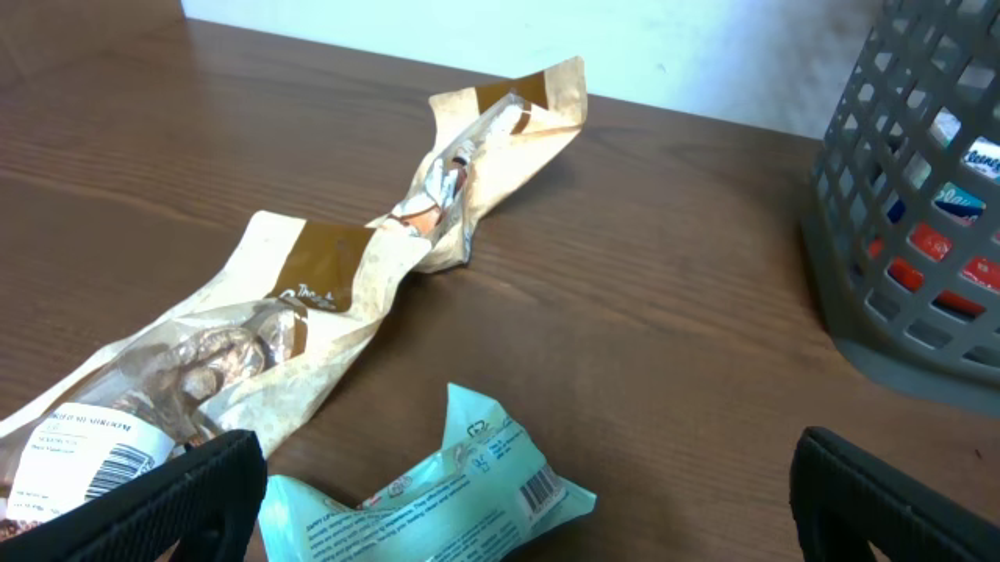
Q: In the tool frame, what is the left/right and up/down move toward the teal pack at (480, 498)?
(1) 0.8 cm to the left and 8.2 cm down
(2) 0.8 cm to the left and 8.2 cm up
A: 1
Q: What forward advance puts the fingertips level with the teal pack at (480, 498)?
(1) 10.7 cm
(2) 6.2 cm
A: 2
